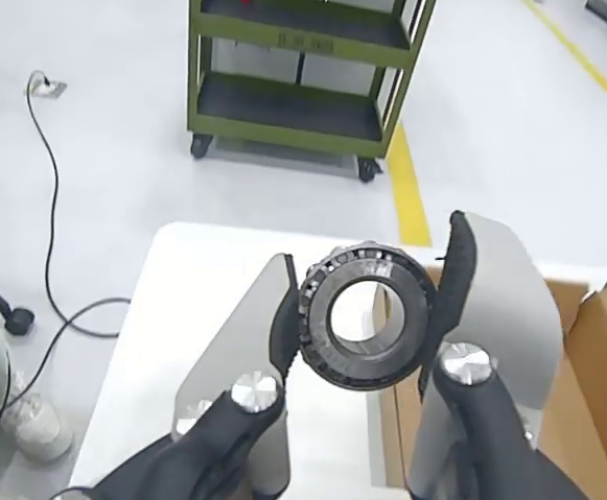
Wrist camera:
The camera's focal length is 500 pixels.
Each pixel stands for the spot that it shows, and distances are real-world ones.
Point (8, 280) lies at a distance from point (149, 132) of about 0.71 m.
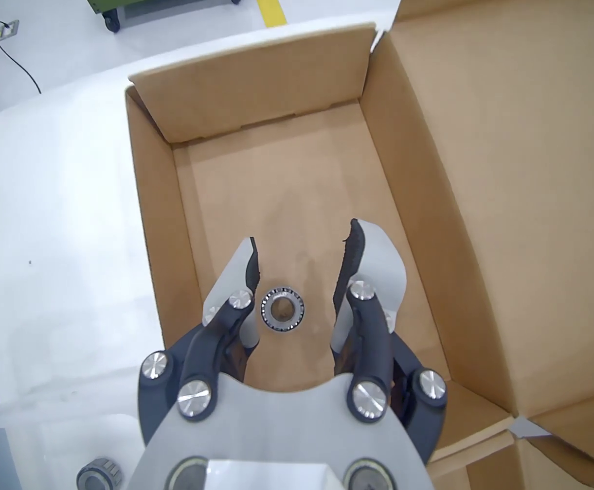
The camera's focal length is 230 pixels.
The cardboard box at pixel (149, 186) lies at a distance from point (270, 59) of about 0.14 m.
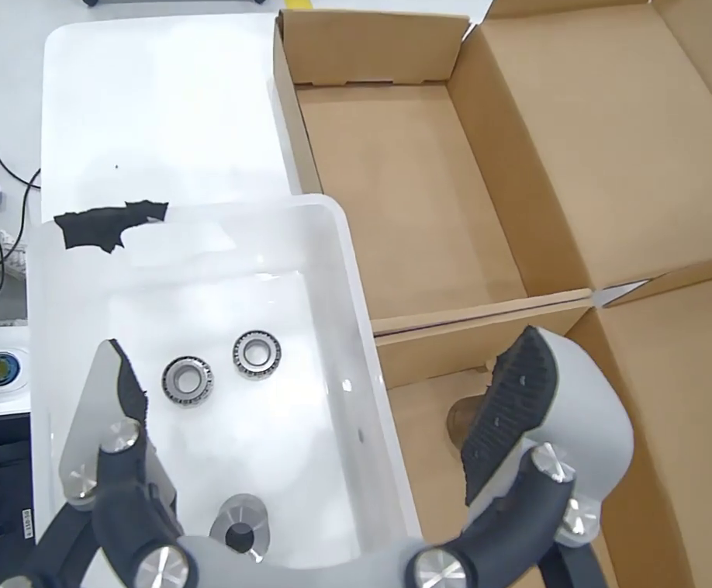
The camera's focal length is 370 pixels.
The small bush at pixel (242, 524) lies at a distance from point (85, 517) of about 0.17 m.
